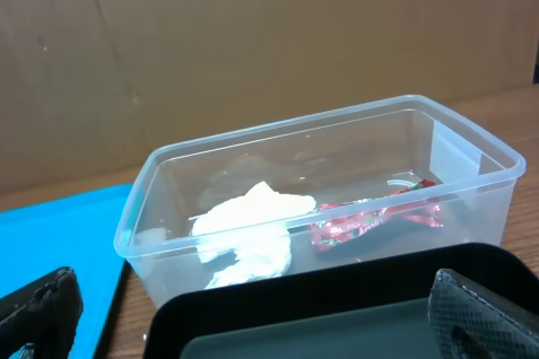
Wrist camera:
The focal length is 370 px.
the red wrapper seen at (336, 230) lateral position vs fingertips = right: 0.063m
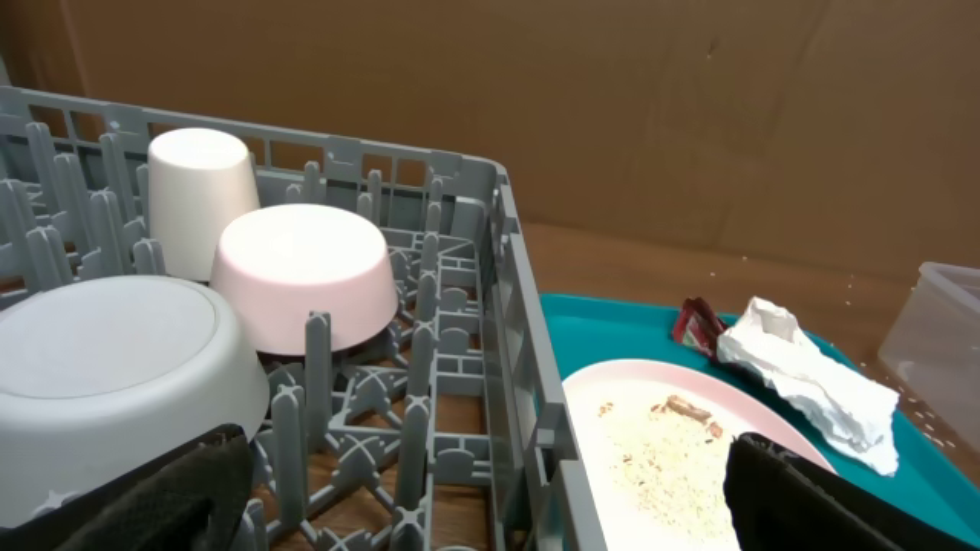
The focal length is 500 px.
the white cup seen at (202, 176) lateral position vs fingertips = left: 0.181m
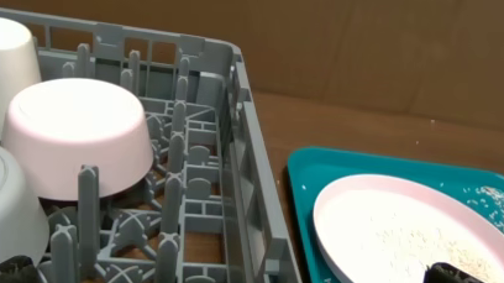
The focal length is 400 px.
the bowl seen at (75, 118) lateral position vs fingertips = left: 0.112m
